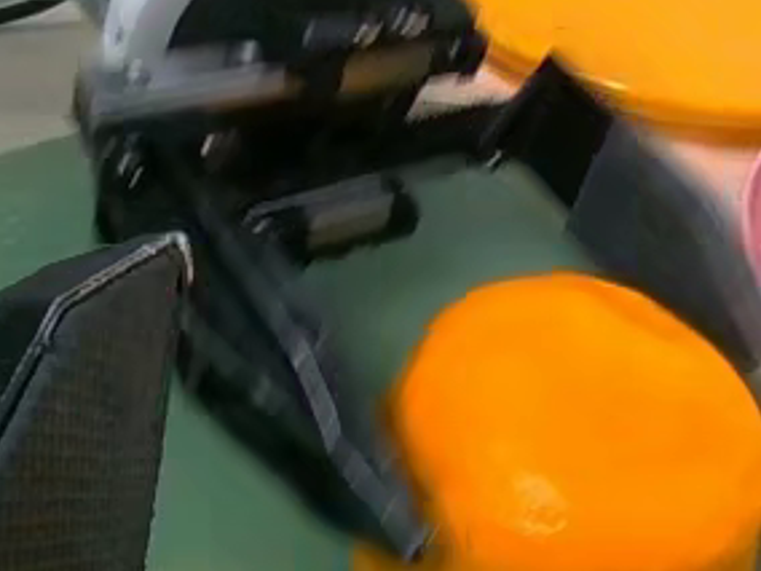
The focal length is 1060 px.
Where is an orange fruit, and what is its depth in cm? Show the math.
Pixel: (582, 443)
Opposite edges: (404, 463), (760, 541)
Size in pixels = √((760 - 404)² + (541 - 463)²) = 364 px
Physical size ≈ 5.6 cm
Depth = focal length · physical size / size in pixels = 1060 · 5.6 / 364 = 16.3 cm
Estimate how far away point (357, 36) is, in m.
0.180
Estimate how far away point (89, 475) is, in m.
0.077
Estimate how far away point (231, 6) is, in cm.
18.0
